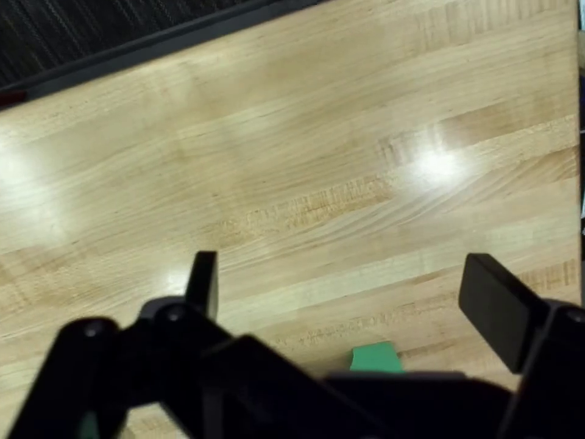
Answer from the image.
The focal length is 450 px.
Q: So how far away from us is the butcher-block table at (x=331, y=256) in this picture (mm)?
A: ~383 mm
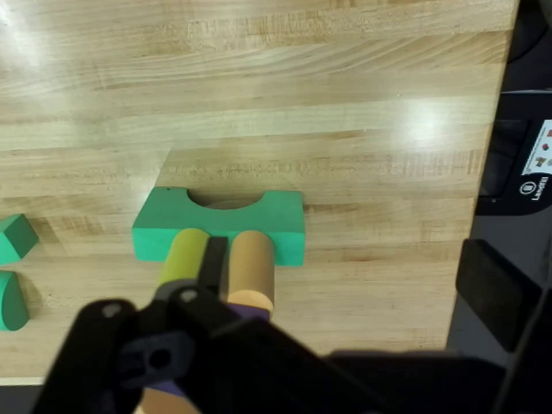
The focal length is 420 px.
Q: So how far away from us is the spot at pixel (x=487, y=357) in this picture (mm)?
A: ~2045 mm
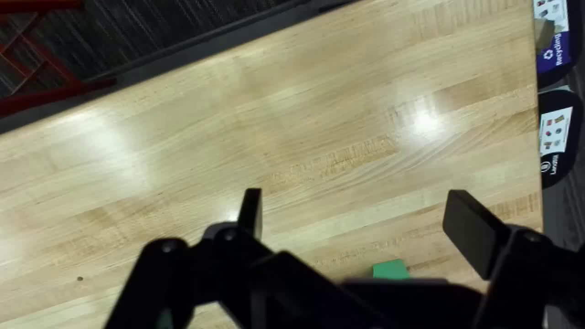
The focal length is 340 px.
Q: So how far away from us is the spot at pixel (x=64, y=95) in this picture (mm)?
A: ~1038 mm
